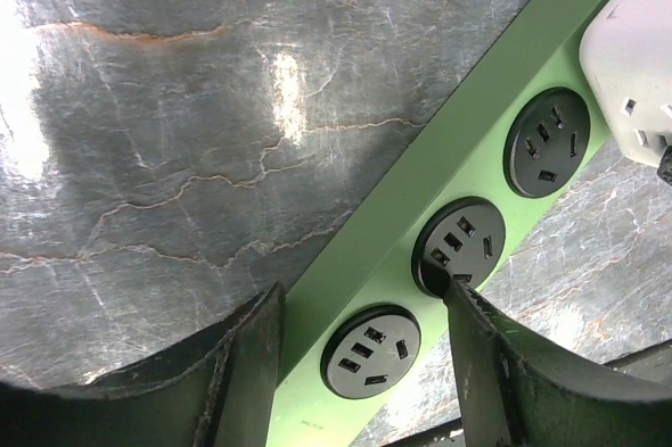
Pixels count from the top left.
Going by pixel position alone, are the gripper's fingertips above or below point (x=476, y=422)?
above
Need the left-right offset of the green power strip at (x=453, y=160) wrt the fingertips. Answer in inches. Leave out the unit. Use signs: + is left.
-1.1
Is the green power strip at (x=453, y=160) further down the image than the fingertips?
no
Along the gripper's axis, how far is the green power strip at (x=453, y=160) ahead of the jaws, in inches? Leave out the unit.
1.0
